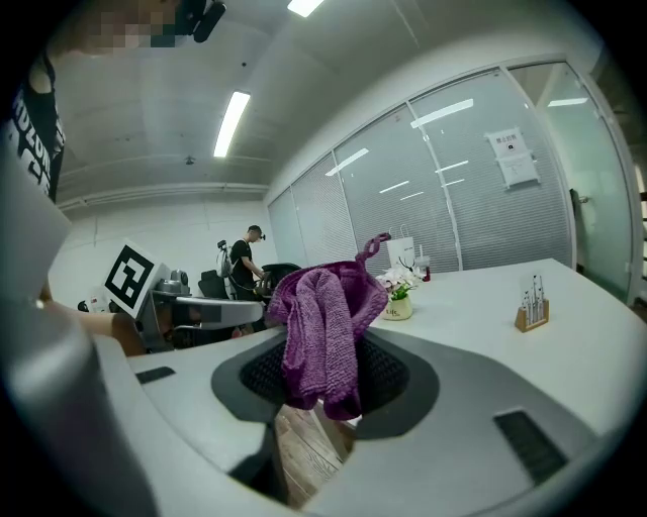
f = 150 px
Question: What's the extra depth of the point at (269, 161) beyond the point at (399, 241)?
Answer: Behind the point at (399, 241), at a greater camera distance, sits the point at (269, 161), by 216.4 cm.

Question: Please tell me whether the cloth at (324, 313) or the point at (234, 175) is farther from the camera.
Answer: Between the cloth at (324, 313) and the point at (234, 175), the one lying at greater depth is the point at (234, 175).

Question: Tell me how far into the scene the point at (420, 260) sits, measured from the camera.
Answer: The point at (420, 260) appears at a camera distance of 78.7 cm.

